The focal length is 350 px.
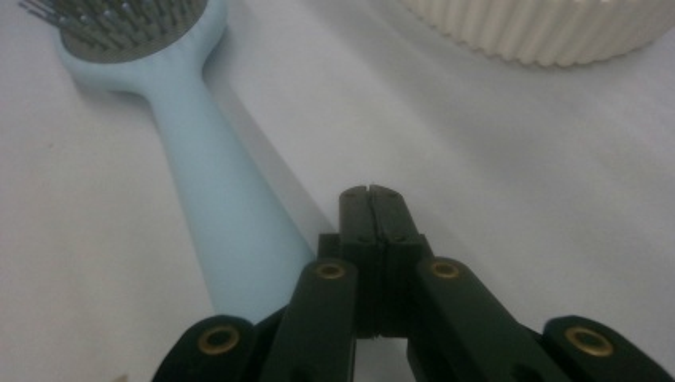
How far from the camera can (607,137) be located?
0.130m

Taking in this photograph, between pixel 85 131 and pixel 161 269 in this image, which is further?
pixel 85 131

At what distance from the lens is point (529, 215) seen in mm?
119

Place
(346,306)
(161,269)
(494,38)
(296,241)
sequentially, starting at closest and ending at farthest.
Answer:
(346,306) → (296,241) → (161,269) → (494,38)

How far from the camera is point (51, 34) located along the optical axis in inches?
6.64

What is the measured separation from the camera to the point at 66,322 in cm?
11.2

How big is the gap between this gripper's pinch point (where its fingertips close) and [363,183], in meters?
0.016

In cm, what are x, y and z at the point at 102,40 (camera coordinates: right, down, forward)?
(-9.1, -5.8, 13.3)

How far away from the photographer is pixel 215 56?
0.517ft

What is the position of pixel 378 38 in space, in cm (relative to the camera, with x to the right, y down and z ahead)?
(1.9, -6.9, 15.7)

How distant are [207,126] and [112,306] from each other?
0.067 m

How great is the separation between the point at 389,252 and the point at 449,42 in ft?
0.386

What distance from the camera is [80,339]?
4.31 inches

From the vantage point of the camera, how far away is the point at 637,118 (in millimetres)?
133

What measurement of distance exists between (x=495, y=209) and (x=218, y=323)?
9.8cm

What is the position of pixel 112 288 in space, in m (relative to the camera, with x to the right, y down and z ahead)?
(-0.076, 0.033, 0.116)

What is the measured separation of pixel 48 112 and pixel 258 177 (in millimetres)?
107

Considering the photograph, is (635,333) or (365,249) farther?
(635,333)

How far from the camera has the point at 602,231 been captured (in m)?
0.115

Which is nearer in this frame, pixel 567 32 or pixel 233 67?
pixel 567 32

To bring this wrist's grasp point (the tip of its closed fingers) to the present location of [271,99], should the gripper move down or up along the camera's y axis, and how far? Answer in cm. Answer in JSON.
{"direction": "up", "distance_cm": 4.5}

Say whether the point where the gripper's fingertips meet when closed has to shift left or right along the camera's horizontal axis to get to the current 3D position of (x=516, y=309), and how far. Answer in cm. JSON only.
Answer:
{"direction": "right", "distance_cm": 4.5}

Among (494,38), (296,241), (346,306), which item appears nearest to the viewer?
(346,306)

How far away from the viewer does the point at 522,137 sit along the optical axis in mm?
132

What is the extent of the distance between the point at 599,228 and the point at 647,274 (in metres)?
0.018

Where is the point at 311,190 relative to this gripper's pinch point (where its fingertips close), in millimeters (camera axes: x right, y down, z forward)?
(-18, -7, 15)
